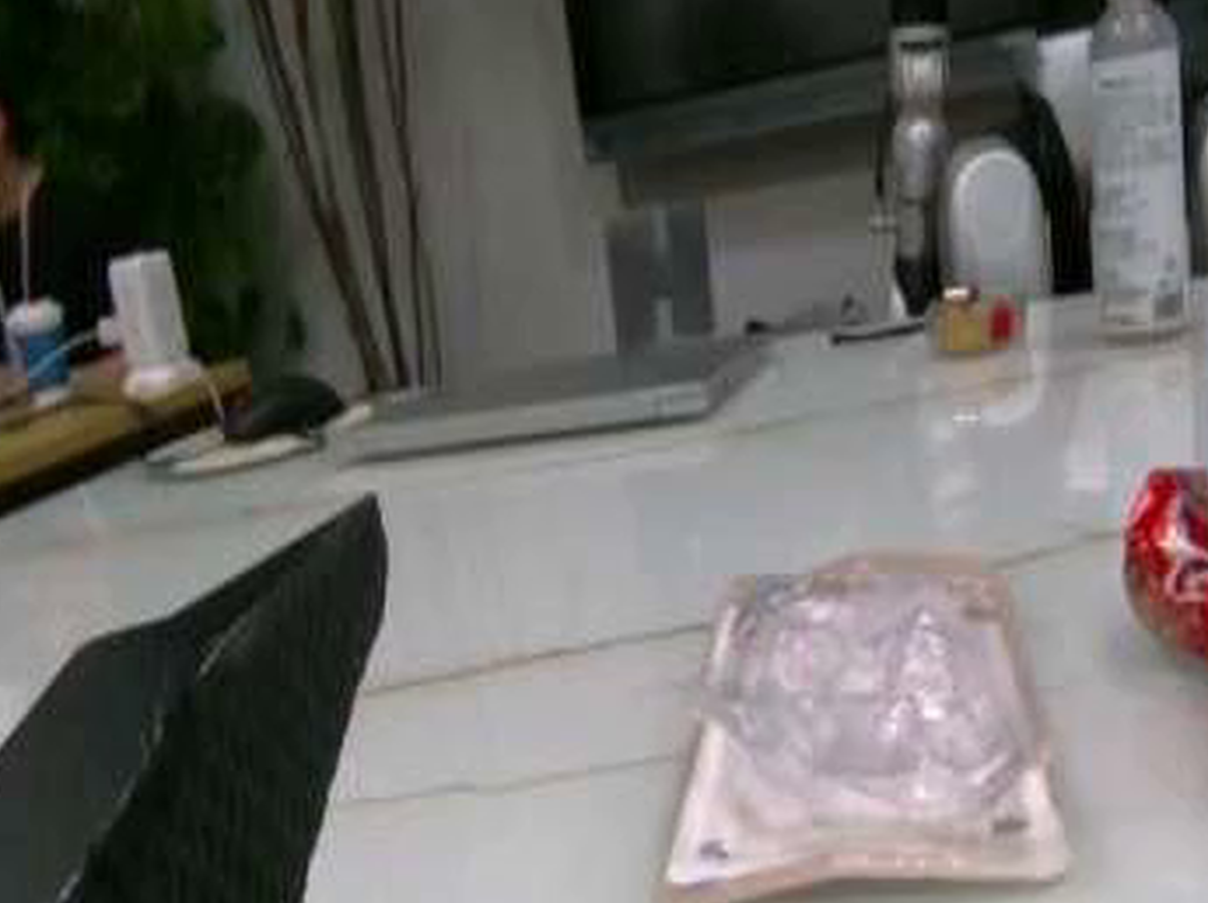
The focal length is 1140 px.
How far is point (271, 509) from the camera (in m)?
0.784
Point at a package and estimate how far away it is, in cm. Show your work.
Position in the image: (870, 747)
Edges: (698, 743), (1036, 710)
Apparent size = sqrt((1036 - 698)^2 + (743 - 710)^2) = 340 px
Real size: about 10.6 cm
Distance = focal length * real size / apparent size = 1140 * 10.6 / 340 = 35.5 cm
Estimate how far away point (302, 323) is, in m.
3.058
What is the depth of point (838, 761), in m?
0.333
